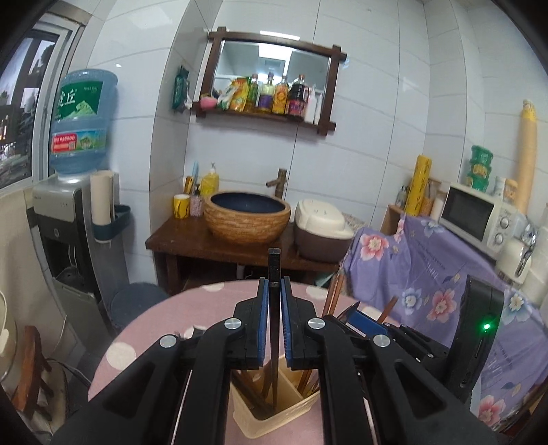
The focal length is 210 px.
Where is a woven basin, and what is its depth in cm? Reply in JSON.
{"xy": [247, 216], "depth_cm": 75.3}
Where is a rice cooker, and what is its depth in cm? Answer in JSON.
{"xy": [322, 226], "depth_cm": 73.0}
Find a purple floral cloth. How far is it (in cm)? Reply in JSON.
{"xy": [428, 274], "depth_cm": 80.2}
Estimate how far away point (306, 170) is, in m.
1.133
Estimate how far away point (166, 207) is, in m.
0.913
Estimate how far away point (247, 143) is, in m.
1.053
